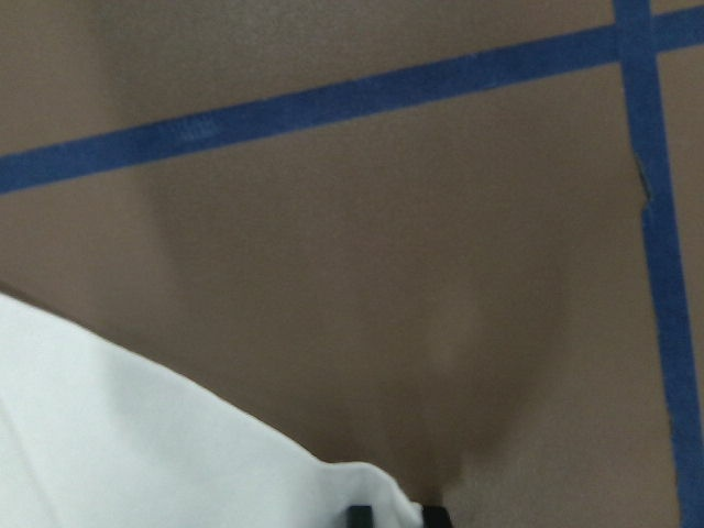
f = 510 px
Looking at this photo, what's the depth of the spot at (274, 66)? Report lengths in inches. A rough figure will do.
5 in
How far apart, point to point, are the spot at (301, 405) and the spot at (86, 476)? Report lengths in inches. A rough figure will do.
3 in
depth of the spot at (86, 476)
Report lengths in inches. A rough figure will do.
6 in
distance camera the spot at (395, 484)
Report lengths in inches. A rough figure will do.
6 in
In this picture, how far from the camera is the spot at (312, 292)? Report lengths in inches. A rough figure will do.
6 in
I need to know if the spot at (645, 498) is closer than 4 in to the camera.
no
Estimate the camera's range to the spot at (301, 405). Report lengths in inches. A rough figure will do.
6 in
